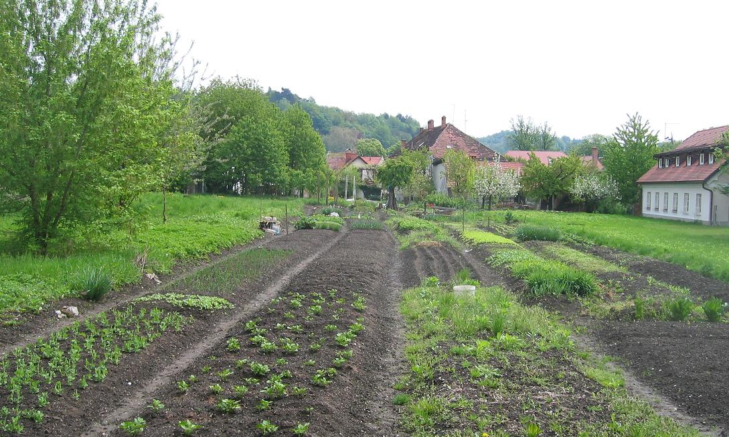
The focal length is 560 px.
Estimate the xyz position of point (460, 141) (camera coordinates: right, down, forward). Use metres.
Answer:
(11.76, -9.35, 68.25)

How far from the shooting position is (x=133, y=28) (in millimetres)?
15703

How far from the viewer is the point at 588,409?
6312 millimetres

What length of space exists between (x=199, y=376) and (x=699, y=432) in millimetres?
5873

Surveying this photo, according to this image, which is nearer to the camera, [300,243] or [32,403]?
[32,403]

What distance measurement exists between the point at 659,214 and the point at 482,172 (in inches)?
560

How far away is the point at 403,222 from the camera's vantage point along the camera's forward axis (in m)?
29.3

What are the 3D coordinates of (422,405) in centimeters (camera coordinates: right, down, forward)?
(68, 217, 650)

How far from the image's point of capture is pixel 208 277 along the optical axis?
13.8 metres

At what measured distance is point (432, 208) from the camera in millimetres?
43688

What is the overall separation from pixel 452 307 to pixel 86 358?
6539 millimetres

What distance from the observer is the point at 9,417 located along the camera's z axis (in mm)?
5789

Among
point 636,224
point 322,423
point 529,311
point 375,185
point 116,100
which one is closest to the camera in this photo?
point 322,423

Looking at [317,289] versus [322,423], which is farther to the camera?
[317,289]

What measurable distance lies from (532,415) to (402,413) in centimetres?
146

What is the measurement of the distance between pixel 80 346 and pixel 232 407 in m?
3.17

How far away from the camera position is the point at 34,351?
7598 millimetres

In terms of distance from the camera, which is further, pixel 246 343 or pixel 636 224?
pixel 636 224

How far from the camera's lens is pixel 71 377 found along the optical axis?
22.5 feet

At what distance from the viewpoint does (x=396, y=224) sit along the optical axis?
3092cm

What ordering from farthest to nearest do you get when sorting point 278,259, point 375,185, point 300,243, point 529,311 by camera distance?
1. point 375,185
2. point 300,243
3. point 278,259
4. point 529,311

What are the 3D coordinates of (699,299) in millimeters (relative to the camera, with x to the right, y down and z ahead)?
(7280, 1769, 12172)

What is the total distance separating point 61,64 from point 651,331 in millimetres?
14352
